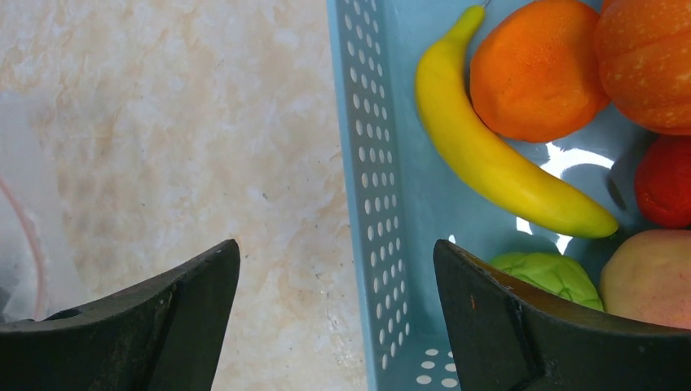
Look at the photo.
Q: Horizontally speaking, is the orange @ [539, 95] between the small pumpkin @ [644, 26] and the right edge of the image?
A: No
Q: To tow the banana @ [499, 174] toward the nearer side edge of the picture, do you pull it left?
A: No
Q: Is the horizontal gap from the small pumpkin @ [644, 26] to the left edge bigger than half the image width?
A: Yes
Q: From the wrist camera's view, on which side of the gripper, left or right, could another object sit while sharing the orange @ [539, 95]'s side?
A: Right
